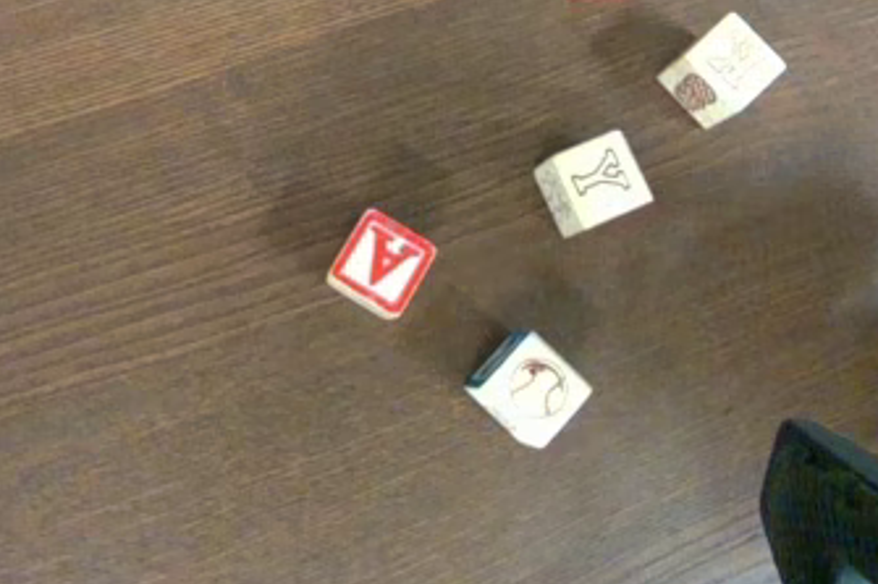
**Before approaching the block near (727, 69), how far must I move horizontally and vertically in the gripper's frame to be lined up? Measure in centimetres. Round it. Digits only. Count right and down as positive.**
(15, 4)

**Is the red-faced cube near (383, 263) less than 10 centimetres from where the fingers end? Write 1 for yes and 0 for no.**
0

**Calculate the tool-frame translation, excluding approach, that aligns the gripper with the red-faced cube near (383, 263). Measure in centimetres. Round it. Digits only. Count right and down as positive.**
(1, 9)

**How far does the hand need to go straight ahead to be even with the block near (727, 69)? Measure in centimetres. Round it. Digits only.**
25

